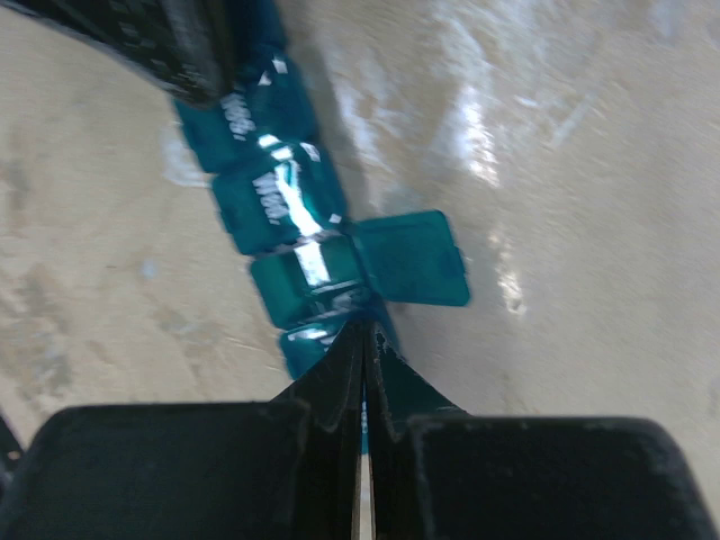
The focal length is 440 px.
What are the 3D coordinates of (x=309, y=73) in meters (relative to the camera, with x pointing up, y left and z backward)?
(0.068, 0.020, -0.148)

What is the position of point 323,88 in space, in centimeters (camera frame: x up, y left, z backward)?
(6.4, 1.5, -14.9)

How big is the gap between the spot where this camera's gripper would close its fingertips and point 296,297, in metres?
0.026

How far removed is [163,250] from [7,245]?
71 millimetres

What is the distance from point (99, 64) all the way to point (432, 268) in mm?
139

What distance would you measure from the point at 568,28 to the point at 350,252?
0.318 ft

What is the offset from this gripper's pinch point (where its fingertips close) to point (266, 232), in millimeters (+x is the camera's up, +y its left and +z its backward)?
(32, 32, 6)

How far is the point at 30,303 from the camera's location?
0.629 feet

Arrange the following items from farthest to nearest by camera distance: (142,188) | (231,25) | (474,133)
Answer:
1. (142,188)
2. (474,133)
3. (231,25)

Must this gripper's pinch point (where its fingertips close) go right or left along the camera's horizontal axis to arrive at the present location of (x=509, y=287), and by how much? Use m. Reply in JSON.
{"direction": "right", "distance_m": 0.053}

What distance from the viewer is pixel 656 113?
0.458 ft

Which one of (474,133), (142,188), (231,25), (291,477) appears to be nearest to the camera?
(291,477)

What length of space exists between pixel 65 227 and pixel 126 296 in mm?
36

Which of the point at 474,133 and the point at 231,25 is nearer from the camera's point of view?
the point at 231,25

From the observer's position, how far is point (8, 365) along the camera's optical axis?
204 mm

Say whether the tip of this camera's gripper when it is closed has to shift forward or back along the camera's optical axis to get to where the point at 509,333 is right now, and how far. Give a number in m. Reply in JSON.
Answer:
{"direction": "forward", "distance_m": 0.020}

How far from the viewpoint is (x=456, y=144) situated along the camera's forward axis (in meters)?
0.150

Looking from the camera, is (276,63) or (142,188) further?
(142,188)

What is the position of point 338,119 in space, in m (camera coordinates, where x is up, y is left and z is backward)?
(0.054, 0.011, -0.152)

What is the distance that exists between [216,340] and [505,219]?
12.6cm

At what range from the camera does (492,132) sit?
0.147m

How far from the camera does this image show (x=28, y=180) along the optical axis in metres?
0.173

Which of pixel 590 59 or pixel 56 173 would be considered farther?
pixel 56 173

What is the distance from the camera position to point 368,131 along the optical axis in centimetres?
15.2

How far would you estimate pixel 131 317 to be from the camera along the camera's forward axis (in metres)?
0.188

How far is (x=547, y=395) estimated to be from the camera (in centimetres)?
17.6
